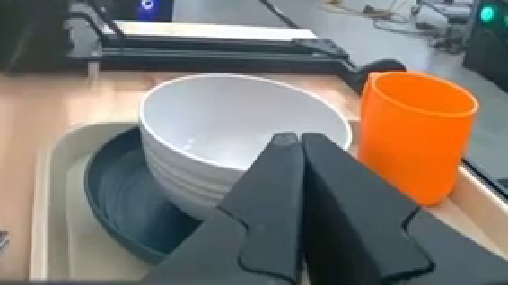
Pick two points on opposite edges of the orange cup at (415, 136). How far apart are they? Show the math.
Actual size ≈ 8.1 cm
Endpoints: (362, 120), (461, 151)
Size in pixels = √((461 - 362)² + (151 - 120)²) = 104 px
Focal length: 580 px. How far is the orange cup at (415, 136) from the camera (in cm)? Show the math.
Distance from the camera = focal length × actual size / size in pixels = 580 × 8.1 / 104 = 45.2 cm
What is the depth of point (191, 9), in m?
3.696
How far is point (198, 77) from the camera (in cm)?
46.5
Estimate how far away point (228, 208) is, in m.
0.073
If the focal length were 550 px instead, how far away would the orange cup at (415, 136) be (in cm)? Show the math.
Distance from the camera = focal length × actual size / size in pixels = 550 × 8.1 / 104 = 42.8 cm
